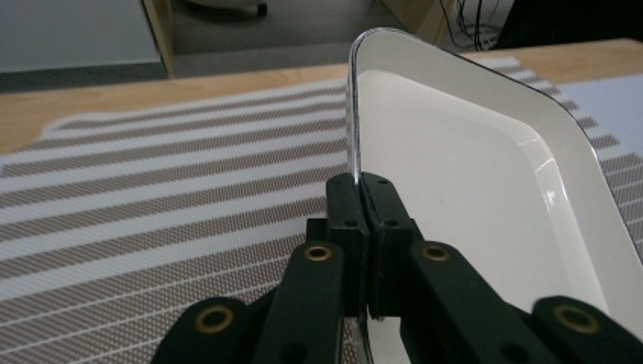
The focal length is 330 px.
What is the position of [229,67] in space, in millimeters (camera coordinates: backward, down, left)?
(-1312, -458, 370)

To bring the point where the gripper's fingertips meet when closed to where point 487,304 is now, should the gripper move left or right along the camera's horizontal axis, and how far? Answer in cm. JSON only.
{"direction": "right", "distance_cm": 1.8}

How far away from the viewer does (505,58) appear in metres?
0.347

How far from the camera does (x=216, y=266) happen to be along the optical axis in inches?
6.90

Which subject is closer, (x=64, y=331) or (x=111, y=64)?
(x=64, y=331)

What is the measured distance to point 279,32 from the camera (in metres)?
1.515

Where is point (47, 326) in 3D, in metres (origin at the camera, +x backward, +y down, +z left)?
(-0.150, 0.067, 0.126)

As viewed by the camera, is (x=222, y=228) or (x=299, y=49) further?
(x=299, y=49)

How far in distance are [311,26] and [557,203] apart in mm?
1601

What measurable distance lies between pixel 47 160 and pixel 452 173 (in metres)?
0.246

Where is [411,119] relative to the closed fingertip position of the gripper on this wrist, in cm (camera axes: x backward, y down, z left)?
(-6.0, -4.1, -3.8)

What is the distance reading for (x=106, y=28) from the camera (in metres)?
1.057

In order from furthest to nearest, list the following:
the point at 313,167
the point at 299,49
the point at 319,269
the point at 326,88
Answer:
the point at 299,49 > the point at 326,88 > the point at 313,167 > the point at 319,269

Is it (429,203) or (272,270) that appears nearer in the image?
(429,203)

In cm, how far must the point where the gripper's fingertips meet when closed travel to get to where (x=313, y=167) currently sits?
11.3

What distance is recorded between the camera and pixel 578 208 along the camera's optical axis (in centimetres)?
17.3

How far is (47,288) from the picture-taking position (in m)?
0.160

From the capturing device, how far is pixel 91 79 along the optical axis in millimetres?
1138

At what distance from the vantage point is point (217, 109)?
0.258 metres

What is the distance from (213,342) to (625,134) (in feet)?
1.205

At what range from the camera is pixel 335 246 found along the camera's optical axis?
7.3 centimetres

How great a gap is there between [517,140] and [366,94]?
0.095m

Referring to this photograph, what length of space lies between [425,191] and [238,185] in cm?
11.6

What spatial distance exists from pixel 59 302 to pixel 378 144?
0.171 meters

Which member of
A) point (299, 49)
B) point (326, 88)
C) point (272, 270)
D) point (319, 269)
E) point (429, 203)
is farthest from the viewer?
point (299, 49)

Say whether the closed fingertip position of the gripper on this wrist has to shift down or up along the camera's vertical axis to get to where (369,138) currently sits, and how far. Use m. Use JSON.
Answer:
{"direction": "up", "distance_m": 0.028}

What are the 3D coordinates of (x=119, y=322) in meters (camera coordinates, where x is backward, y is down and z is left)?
(-0.154, 0.066, 0.096)
